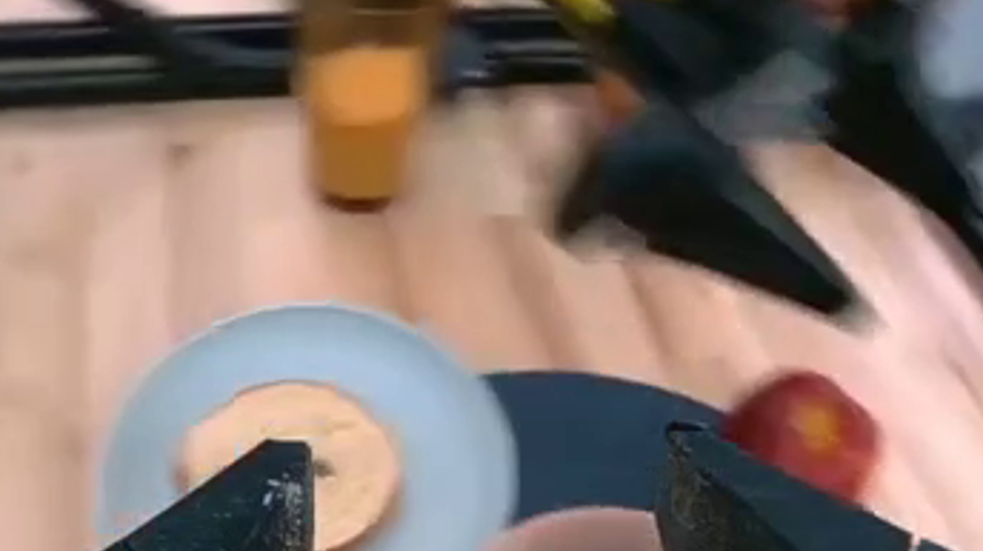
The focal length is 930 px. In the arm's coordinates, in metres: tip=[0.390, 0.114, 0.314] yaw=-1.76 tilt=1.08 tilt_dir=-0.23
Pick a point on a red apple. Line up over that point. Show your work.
Red apple: at (801, 423)
Going straight down, the gripper lands: below the image
Error right in the image ≈ 0.186 m
Error up in the image ≈ 0.175 m
Image right, in the arm's axes = (cos(yaw), sin(yaw)) = (cos(-1.76), sin(-1.76)) = (-0.188, -0.982)
Image up, in the arm's axes = (-sin(yaw), cos(yaw)) = (0.982, -0.188)
Move = error right · image right + error up · image up = 0.186 · (-0.188, -0.982) + 0.175 · (0.982, -0.188) = (0.137, -0.216) m
Target = tip + move = (0.390, 0.114) + (0.137, -0.216) = (0.527, -0.102) m
Length of the move = √(0.137² + (-0.216)²) = 0.256 m
Lined up before the move (within 0.02 m)? 0.256 ≥ 0.02, so no
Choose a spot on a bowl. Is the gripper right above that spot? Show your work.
Bowl: at (572, 546)
Going straight down, the gripper lands: below the image
Error right in the image ≈ 0.081 m
Error up in the image ≈ 0.125 m
Image right, in the arm's axes = (cos(yaw), sin(yaw)) = (cos(-1.76), sin(-1.76)) = (-0.188, -0.982)
Image up, in the arm's axes = (-sin(yaw), cos(yaw)) = (0.982, -0.188)
Move = error right · image right + error up · image up = 0.081 · (-0.188, -0.982) + 0.125 · (0.982, -0.188) = (0.108, -0.103) m
Target = tip + move = (0.390, 0.114) + (0.108, -0.103) = (0.498, 0.011) m
Length of the move = √(0.108² + (-0.103)²) = 0.149 m
Lined up (within 0.02 m)? 0.149 ≥ 0.02, so no
